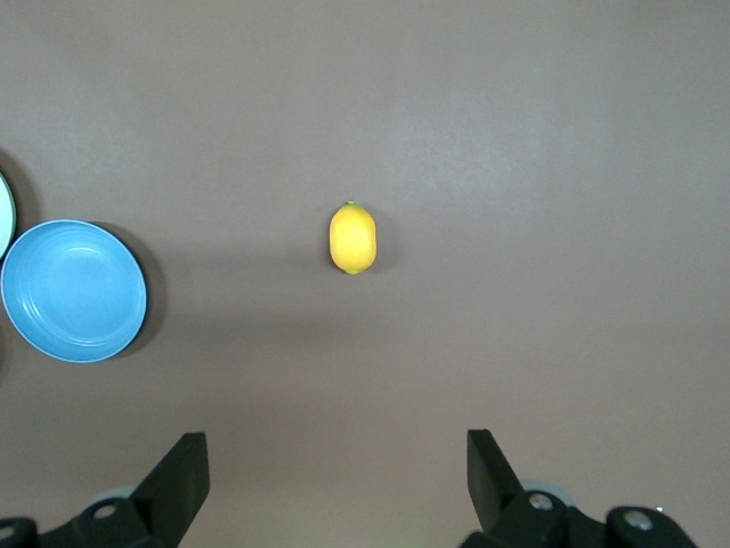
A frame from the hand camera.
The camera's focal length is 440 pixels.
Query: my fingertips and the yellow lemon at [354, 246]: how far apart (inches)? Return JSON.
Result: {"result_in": 15.5}
